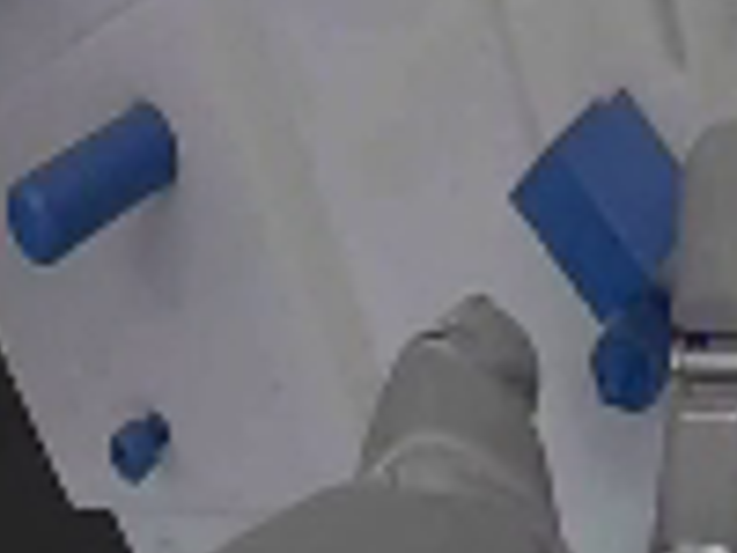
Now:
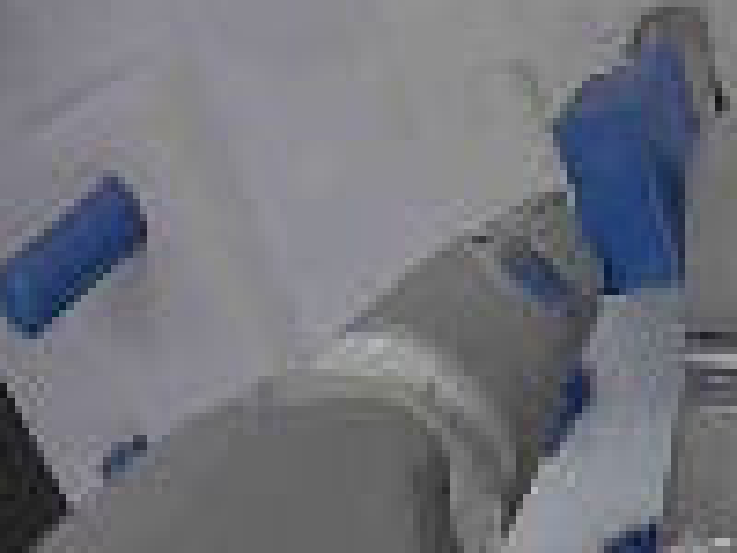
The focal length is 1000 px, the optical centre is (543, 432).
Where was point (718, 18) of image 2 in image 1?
out of view
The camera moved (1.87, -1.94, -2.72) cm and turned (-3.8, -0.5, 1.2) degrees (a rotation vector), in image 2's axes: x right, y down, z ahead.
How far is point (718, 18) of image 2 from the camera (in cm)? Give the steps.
Match in image 1: out of view, so can't triangulate
Depth ≈ 14.5 cm
